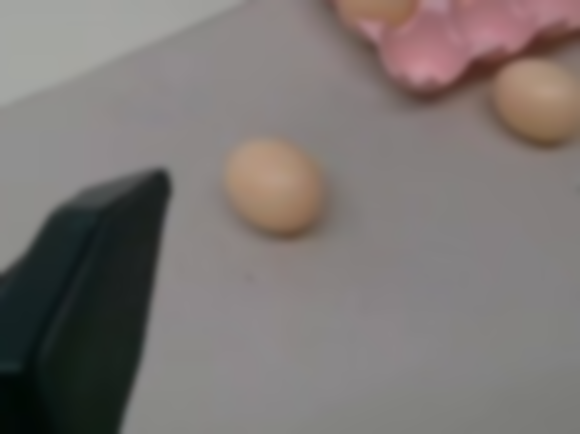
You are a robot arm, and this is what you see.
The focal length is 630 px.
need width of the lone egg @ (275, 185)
Approx. 1.7 in.
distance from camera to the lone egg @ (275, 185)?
Approx. 10.4 in.
